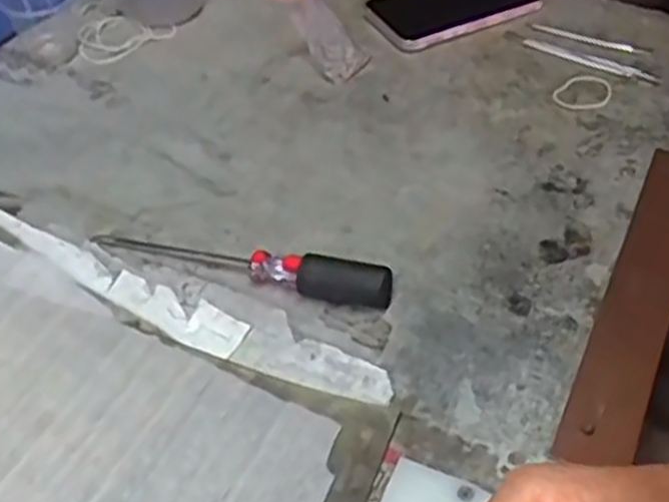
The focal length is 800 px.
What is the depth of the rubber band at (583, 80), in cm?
60.7
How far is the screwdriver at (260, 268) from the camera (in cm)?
46.6
